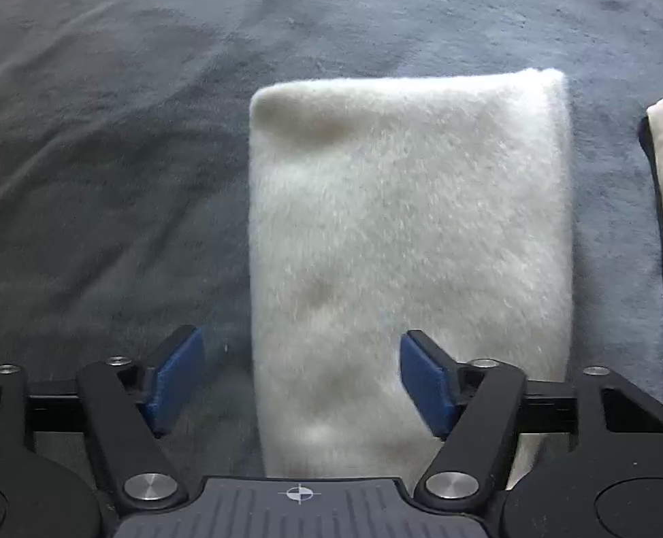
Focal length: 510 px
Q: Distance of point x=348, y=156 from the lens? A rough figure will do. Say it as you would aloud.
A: Thirty-two centimetres
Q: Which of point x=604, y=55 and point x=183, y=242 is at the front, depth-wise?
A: Point x=183, y=242
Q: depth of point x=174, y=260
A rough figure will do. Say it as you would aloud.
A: Thirty-two centimetres
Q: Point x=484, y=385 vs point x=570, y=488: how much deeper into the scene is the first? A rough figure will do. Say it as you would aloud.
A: Three centimetres
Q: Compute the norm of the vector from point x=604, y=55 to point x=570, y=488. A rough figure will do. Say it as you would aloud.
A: Fifty-three centimetres
